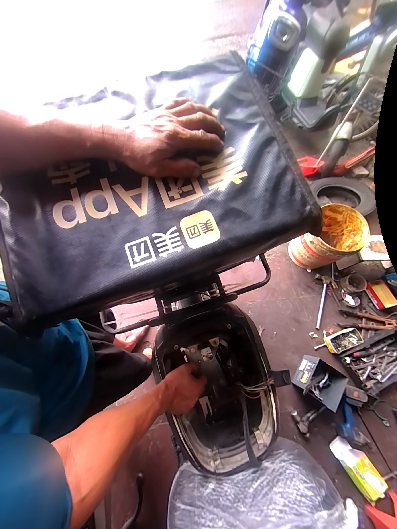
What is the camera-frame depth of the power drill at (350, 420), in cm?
92.8
